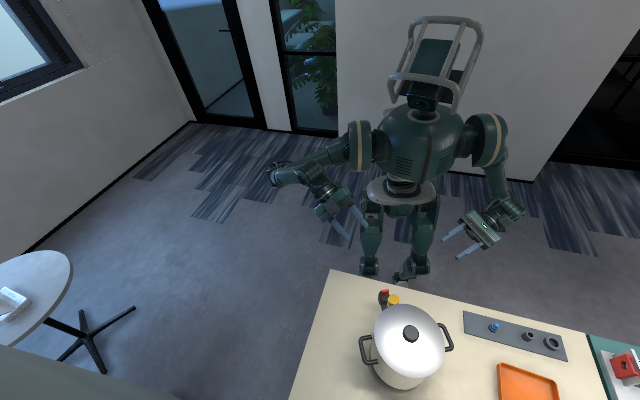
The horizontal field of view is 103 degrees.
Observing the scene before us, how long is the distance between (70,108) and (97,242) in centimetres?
128.5

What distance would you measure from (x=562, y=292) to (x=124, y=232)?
3513mm

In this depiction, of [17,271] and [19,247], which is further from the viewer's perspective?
[19,247]

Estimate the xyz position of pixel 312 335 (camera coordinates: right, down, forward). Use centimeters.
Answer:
(-2.7, 49.0, 93.0)

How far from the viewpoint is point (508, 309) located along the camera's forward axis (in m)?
1.670

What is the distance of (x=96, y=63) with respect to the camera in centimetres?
254.1

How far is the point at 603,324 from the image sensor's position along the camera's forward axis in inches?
61.79

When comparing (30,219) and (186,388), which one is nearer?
(186,388)

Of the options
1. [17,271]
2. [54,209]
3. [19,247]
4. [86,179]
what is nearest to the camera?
[17,271]

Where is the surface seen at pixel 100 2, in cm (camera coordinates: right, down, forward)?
(-212.3, -191.0, 248.7)

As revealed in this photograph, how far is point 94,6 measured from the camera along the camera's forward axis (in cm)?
244.7

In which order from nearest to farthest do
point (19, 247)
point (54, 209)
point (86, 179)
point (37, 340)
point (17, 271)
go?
point (17, 271) → point (37, 340) → point (19, 247) → point (54, 209) → point (86, 179)

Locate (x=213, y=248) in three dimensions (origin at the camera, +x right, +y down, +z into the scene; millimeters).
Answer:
(-904, 412, 2183)

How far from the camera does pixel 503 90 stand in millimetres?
1960

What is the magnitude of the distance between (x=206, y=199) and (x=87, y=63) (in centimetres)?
170.5

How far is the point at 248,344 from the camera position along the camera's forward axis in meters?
1.644

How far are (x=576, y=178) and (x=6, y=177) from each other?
16.315 ft

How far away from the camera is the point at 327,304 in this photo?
1.003m

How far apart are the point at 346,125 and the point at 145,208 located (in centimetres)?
218.9

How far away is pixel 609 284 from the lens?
5.676ft

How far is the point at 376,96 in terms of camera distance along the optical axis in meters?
2.291

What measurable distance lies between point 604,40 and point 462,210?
4.507 feet

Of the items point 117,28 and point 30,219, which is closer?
point 30,219
